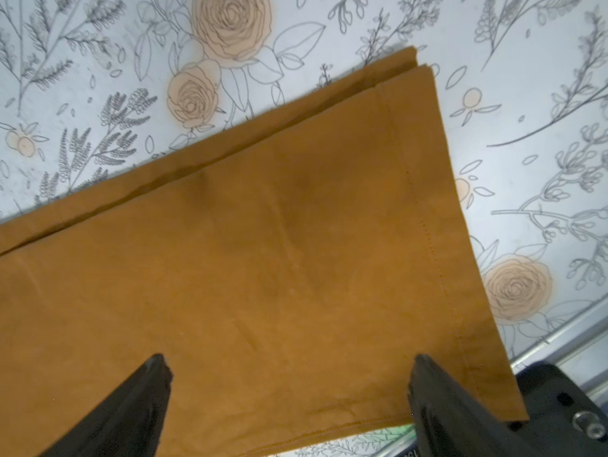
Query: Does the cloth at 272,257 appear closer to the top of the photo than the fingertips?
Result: yes
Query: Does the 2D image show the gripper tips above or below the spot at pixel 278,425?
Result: above
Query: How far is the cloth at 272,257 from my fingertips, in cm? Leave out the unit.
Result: 6.8
